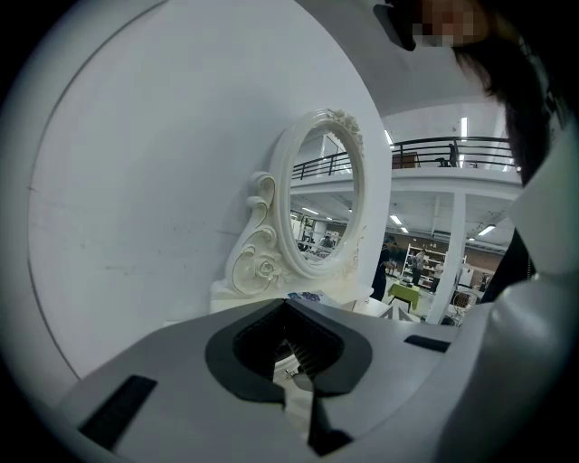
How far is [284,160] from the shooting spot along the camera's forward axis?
32.7 centimetres

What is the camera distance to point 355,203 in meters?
0.643

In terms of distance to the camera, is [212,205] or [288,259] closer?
[212,205]

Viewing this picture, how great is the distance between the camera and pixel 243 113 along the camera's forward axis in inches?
11.93

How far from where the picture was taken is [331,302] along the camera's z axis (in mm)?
408

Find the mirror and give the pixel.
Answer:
[327, 194]

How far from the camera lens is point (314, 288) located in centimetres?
48.8

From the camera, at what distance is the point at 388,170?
976 mm

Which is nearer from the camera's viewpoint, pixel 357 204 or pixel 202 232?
pixel 202 232

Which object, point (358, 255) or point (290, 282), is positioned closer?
point (290, 282)

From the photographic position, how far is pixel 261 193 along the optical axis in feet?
1.037

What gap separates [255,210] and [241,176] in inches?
4.15

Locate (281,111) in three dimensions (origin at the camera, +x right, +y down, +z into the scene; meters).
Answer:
(-0.019, -0.389, 0.359)

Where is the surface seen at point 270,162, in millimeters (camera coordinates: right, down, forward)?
(-52, -200, 369)

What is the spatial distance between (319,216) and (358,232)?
0.267m

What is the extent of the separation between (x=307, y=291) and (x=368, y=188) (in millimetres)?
633

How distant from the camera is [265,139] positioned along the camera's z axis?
1.151 feet

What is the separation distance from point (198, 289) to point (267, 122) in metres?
0.514
